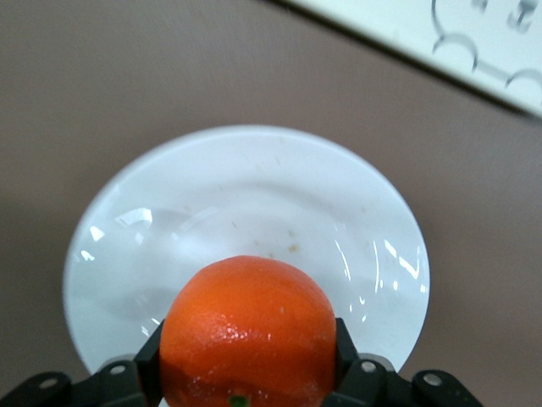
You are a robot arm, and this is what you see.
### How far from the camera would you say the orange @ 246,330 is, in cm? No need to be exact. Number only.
12

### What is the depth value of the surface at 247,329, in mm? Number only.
116

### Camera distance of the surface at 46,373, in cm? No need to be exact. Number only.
10

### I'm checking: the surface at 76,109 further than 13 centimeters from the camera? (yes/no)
yes

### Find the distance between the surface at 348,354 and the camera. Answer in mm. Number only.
122

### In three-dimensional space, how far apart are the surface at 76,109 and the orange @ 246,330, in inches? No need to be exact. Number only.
7

